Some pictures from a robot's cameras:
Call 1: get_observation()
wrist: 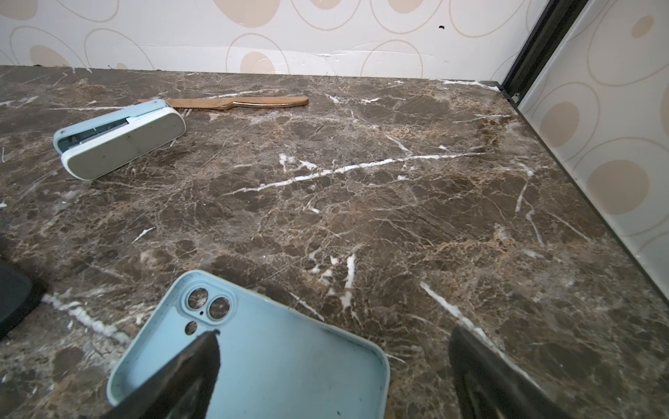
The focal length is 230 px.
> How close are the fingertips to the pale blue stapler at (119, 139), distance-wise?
0.263 m
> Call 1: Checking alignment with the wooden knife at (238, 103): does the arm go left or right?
left
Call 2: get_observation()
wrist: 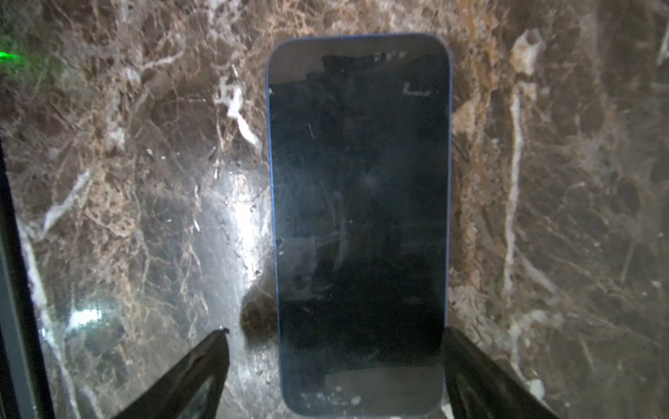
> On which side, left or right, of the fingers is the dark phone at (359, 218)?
right
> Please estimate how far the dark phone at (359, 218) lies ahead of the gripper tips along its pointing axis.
0.028 m
